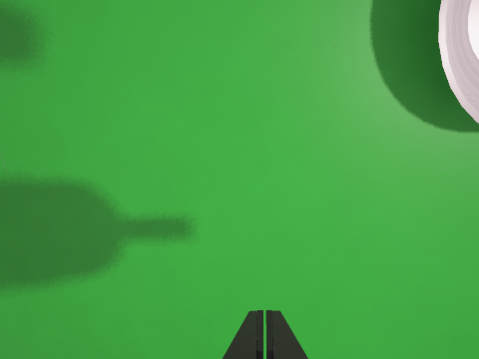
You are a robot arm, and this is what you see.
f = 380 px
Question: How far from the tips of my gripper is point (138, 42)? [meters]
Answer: around 0.152 meters

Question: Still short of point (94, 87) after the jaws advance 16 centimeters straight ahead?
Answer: nope

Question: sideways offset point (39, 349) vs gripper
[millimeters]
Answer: left 158 millimeters

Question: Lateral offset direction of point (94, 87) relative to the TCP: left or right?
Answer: left

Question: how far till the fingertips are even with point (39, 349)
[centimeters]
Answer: around 9.5 centimeters

